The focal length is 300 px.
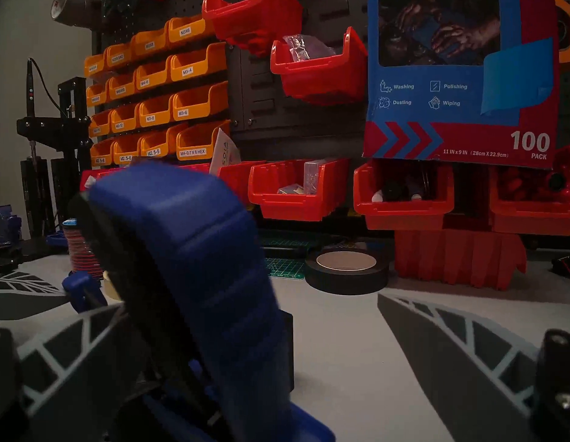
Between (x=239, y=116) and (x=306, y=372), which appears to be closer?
(x=306, y=372)

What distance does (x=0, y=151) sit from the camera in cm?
137.2

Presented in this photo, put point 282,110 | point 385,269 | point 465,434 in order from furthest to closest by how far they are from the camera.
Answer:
point 282,110, point 385,269, point 465,434

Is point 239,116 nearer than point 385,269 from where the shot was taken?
No

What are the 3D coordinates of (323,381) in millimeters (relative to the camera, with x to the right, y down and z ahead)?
(29, 120, 214)

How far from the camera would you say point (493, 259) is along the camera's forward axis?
12.91 inches

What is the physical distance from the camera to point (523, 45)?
8.59 inches

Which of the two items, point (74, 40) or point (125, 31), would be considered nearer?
point (125, 31)

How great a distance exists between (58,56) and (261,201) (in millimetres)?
1206

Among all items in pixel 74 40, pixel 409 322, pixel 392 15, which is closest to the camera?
pixel 409 322

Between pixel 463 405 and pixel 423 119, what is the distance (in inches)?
10.43

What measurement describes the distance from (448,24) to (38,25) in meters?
1.60

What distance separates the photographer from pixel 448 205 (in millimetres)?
295

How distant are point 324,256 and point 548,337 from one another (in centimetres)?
36.5

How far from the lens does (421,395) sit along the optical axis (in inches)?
7.52

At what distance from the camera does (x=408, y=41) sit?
0.26 meters

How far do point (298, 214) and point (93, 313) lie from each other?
31.6 centimetres

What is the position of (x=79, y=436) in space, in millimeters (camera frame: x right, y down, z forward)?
(-48, 51, 57)

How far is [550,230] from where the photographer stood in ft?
0.86

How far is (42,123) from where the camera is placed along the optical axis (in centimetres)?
53.4

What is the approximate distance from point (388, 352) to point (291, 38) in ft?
1.30

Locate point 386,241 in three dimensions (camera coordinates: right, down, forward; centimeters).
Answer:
(18.9, 3.8, 54.9)

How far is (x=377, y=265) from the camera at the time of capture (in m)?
0.37
